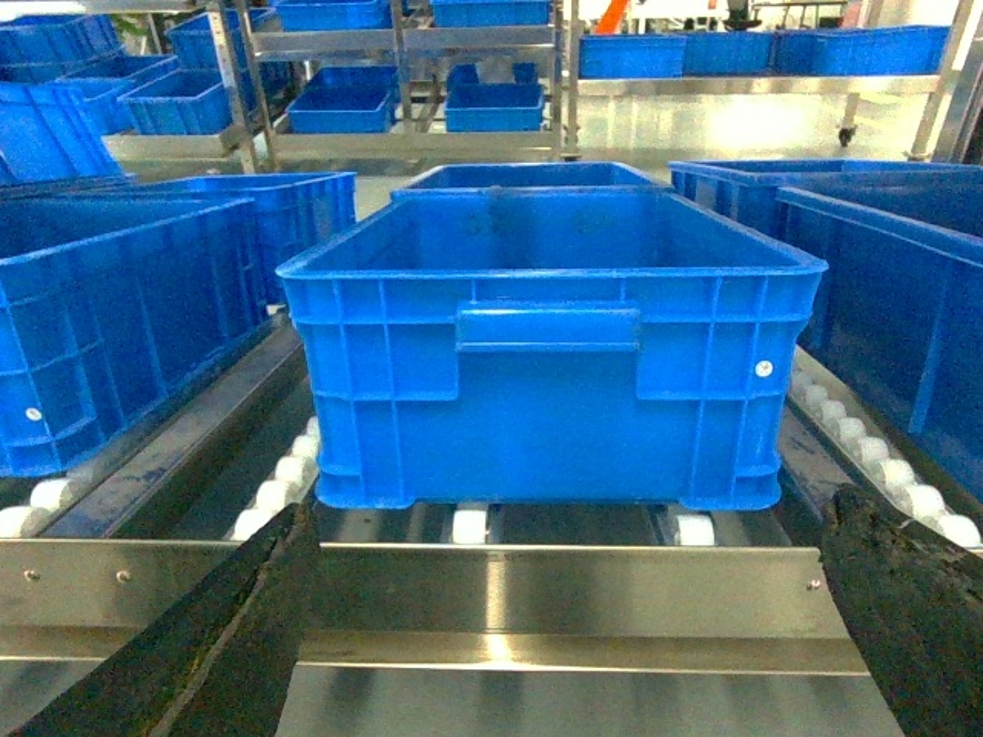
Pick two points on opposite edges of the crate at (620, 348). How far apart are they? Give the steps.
True size ≈ 29.1 cm
Edges: (306, 347), (792, 349)
Size in pixels = √((792 - 306)² + (349 - 347)²) = 486 px
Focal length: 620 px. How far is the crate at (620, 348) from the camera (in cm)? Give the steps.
Distance from the camera = focal length · true size / size in pixels = 620 · 29.1 / 486 = 37.1 cm
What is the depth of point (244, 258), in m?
0.749
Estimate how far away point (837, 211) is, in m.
0.606
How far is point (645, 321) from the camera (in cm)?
35.2
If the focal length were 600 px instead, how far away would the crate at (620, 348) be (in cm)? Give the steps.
Distance from the camera = focal length · true size / size in pixels = 600 · 29.1 / 486 = 35.9 cm
